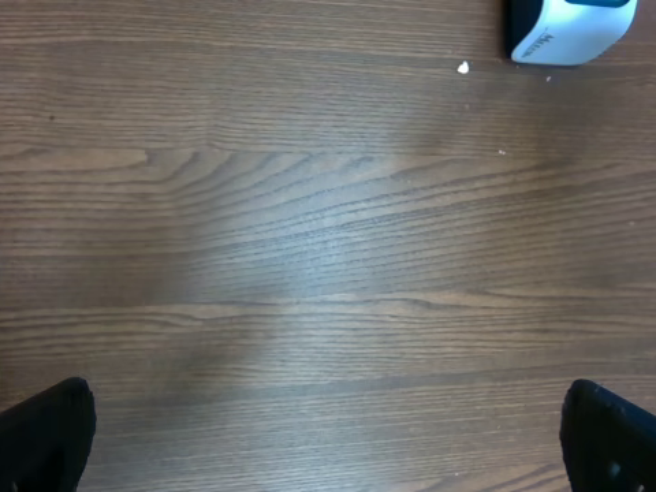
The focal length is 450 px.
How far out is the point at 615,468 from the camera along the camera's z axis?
0.238 feet

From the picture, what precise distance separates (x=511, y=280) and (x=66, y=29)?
0.428 meters

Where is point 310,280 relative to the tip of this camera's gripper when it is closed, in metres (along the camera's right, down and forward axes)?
(-0.012, -0.005, 0.275)

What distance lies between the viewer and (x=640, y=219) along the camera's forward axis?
1.448 feet

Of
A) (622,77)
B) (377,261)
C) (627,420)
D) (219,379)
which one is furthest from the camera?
(622,77)

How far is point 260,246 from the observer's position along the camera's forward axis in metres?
0.363

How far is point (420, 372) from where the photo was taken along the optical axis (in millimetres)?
387

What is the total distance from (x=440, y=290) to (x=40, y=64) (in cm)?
37.1

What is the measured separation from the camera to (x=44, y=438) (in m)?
0.079

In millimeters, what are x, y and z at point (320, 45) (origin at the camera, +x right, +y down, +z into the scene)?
(-7, -172, 381)

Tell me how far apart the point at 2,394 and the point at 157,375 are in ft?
0.360

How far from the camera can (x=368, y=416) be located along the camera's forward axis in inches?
14.78

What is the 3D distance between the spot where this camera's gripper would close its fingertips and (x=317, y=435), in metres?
0.297

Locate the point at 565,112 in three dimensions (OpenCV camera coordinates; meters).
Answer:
(0.229, -0.129, 0.429)

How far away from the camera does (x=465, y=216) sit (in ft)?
1.319

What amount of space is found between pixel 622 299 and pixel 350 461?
304 mm

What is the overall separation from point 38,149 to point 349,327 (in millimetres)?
280

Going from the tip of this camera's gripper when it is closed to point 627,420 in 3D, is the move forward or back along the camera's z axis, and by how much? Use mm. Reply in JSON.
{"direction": "back", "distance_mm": 23}

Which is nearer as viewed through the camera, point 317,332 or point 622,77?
point 317,332

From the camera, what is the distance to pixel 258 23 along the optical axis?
371mm

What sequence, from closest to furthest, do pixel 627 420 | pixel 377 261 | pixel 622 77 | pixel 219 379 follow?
pixel 627 420 → pixel 219 379 → pixel 377 261 → pixel 622 77

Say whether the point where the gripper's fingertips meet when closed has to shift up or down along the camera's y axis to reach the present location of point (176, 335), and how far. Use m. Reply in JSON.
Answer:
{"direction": "down", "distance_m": 0.036}

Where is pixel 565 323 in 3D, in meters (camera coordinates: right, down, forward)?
(0.223, 0.073, 0.419)

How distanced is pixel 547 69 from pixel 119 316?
443 mm

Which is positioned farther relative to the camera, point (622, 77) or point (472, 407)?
point (622, 77)

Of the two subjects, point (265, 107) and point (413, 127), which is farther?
point (413, 127)

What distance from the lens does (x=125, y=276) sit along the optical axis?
0.340 meters
